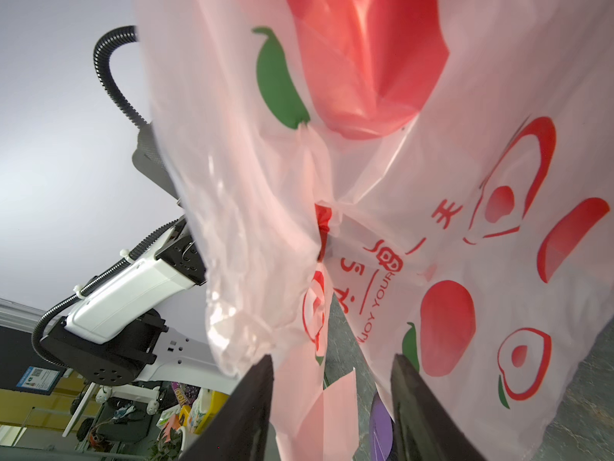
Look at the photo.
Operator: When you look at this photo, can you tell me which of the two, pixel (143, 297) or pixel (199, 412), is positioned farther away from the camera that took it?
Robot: pixel (199, 412)
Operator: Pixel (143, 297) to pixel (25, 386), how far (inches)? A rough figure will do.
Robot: around 32 inches
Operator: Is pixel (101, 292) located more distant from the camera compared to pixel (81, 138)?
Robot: no
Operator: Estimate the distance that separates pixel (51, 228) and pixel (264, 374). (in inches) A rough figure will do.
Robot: around 32 inches
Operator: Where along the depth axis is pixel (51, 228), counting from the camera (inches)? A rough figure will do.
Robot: around 26 inches
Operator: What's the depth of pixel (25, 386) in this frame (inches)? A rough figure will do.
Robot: around 32 inches
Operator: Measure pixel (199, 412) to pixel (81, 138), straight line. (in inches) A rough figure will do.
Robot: around 29 inches
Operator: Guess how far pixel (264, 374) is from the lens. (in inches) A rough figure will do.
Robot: around 3 inches
